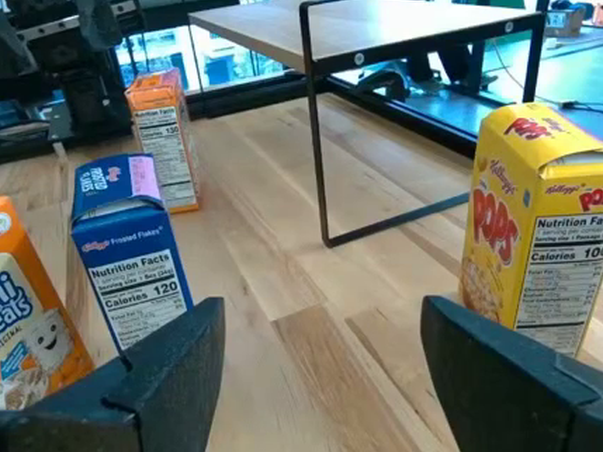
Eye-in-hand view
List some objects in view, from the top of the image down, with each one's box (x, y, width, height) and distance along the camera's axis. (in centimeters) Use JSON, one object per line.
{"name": "cardboard box", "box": [544, 7, 41, 31], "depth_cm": 405.1}
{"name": "cardboard box", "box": [127, 69, 73, 144], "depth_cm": 39.9}
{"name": "blue cereal box", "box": [72, 154, 121, 196], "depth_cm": 19.7}

